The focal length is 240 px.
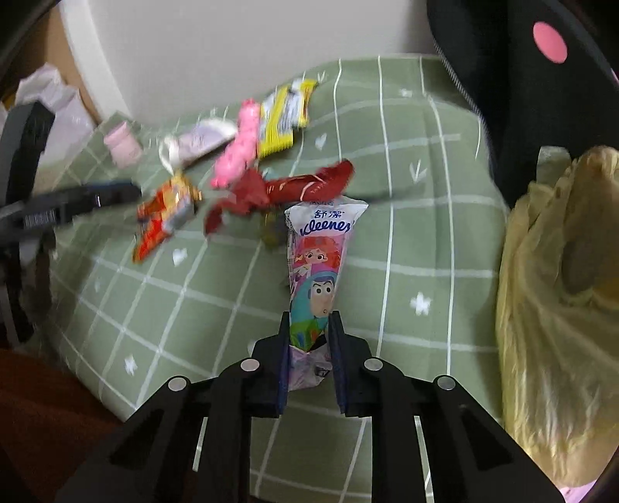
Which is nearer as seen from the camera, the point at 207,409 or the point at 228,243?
the point at 207,409

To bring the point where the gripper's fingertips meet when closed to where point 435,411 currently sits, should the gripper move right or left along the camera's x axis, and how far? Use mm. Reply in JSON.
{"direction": "right", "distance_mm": 38}

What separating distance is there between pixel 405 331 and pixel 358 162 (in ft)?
0.446

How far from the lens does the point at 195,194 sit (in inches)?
7.46

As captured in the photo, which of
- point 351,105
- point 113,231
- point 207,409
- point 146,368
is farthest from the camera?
point 113,231

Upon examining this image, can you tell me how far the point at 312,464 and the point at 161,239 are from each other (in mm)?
205

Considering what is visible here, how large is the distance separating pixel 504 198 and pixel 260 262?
21.2 cm

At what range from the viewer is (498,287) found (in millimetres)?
112

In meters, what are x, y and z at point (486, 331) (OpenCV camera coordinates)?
(0.110, 0.045, 0.115)

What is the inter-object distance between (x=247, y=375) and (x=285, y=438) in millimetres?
68

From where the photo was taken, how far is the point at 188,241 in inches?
7.21

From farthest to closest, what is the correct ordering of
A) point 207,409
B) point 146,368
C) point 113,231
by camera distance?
point 113,231 > point 146,368 > point 207,409

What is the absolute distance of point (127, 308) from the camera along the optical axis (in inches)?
6.09

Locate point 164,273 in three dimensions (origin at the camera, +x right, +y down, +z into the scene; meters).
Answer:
(-0.119, 0.011, 0.169)

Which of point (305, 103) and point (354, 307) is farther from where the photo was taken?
point (305, 103)

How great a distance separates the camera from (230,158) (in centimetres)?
20.2

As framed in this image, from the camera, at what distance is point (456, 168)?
0.441 feet

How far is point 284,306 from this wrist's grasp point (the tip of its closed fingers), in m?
0.025

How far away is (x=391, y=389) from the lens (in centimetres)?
6.4

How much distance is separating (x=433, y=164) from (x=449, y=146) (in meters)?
0.020

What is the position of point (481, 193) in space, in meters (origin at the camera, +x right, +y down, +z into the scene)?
(0.115, -0.045, 0.126)

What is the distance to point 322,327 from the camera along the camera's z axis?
110mm

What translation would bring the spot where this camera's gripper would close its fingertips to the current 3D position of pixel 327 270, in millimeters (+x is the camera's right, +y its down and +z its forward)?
(7, -32, -14)

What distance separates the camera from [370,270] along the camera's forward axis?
0.153 meters

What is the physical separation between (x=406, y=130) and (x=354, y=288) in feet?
0.423

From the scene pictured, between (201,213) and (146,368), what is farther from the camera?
(201,213)

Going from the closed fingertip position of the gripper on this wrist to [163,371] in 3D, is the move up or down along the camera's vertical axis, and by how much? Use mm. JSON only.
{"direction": "down", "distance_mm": 39}
